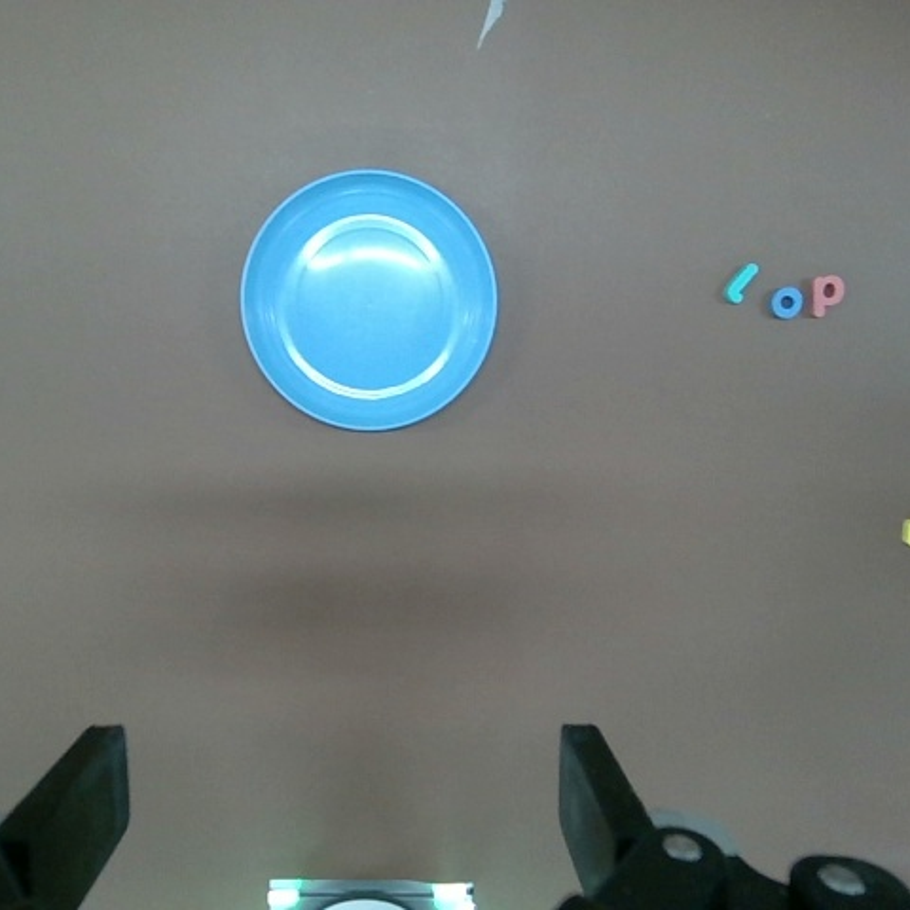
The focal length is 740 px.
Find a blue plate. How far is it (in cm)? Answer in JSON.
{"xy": [368, 270], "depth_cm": 57.8}
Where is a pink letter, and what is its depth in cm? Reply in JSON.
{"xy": [827, 289], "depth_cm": 60.2}
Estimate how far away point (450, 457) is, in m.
0.617
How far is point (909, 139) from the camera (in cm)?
58.0
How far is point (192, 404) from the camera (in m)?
0.602
